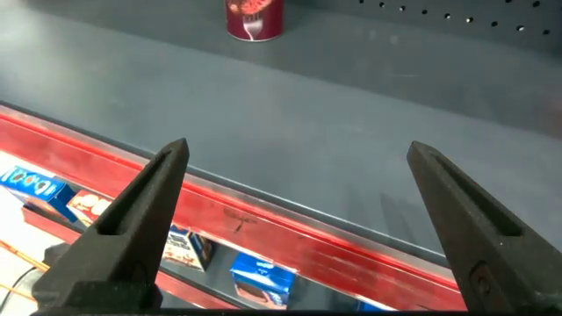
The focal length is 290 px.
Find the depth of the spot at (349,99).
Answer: ~0.249 meters
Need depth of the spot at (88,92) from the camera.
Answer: ~0.242 meters
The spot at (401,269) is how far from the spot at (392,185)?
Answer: ~0.055 meters
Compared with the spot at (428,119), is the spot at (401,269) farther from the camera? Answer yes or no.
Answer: No
